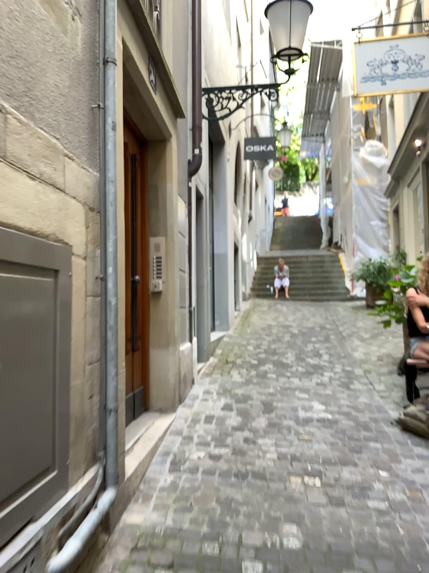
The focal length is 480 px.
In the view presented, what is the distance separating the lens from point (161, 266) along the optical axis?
3.71 metres

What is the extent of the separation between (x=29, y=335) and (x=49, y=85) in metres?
0.84

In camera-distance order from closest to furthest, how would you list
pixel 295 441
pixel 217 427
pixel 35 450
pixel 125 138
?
pixel 35 450 < pixel 125 138 < pixel 295 441 < pixel 217 427

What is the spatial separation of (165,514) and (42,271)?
1380 millimetres

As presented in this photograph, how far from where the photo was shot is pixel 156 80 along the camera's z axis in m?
3.25

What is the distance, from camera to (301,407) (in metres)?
3.90

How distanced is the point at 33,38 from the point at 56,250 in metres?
0.67

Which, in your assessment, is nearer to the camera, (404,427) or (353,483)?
(353,483)

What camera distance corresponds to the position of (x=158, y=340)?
11.9 ft

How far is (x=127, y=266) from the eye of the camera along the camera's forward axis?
10.7ft

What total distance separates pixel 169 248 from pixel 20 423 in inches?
101

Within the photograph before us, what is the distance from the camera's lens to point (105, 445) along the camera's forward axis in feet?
6.68

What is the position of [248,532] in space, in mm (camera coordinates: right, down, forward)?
(145, 1098, 2148)

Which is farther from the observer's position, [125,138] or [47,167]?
[125,138]

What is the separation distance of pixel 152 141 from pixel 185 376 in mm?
2042

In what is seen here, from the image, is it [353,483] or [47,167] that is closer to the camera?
[47,167]

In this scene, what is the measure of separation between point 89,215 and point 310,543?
65.7 inches

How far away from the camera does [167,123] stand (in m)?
3.53

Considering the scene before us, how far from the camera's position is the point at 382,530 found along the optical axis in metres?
2.19

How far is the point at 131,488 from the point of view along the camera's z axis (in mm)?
2492

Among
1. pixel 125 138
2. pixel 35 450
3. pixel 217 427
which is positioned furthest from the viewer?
pixel 217 427

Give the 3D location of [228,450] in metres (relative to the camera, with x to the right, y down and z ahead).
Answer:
(0.08, 1.03, 3.04)

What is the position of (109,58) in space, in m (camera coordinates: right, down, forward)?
(-0.47, -0.99, 2.13)
